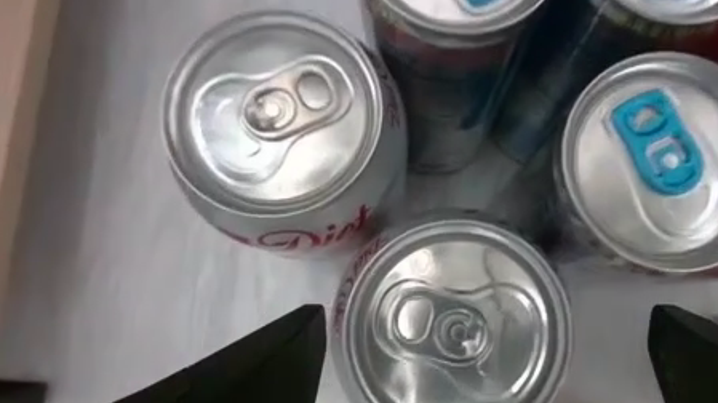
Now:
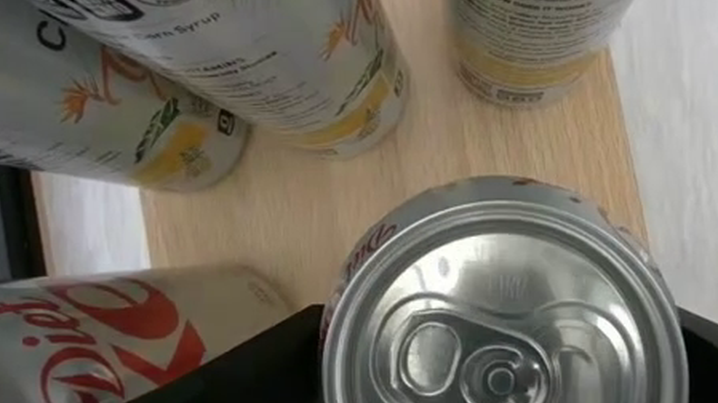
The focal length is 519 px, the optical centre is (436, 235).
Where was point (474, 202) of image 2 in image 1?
moved
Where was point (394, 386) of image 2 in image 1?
moved
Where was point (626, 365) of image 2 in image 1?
moved
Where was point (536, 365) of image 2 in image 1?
moved
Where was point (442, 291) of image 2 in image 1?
moved
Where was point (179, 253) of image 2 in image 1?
out of view
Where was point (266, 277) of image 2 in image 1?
out of view
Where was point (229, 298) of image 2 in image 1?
out of view
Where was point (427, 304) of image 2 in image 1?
moved
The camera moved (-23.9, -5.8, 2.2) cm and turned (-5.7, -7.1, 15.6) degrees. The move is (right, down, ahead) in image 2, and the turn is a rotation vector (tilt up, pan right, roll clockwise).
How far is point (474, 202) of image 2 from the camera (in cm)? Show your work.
Same point in image 1: it moved, so can't triangulate
Depth by eye ≈ 8.2 cm
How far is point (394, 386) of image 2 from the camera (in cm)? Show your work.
Same point in image 1: it moved, so can't triangulate
Depth by eye ≈ 8.2 cm
